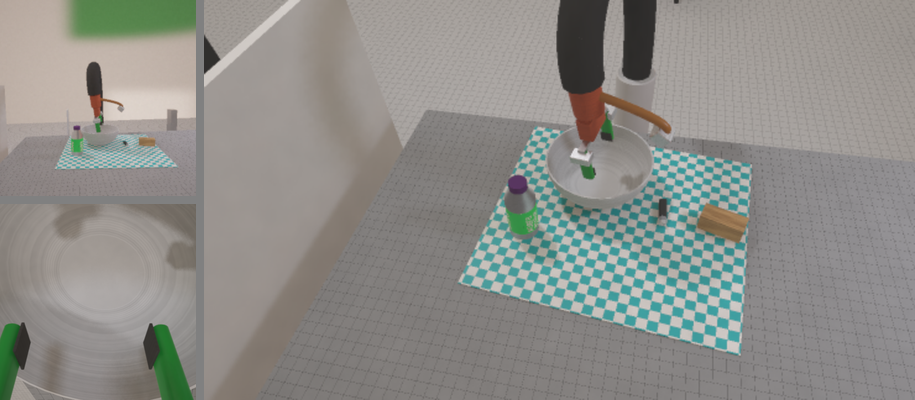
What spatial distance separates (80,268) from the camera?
0.183 meters

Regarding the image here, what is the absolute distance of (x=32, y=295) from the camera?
191 mm

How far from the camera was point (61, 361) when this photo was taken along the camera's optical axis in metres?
0.204

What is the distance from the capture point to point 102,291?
7.70 inches

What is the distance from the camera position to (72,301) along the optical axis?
0.675ft

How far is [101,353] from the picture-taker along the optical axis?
21.1 centimetres

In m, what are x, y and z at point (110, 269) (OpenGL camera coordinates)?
(0.011, 0.029, -0.180)

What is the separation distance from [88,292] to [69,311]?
0.097 ft

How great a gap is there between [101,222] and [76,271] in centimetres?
5.1

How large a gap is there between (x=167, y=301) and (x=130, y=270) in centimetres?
4.3

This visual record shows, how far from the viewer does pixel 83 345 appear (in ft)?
0.698

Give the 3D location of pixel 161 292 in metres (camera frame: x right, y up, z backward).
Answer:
(0.056, 0.009, -0.182)

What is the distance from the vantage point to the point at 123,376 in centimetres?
19.6

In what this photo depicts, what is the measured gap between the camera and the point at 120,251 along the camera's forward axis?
0.169 metres

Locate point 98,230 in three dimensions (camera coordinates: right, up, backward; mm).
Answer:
(1, 56, -160)
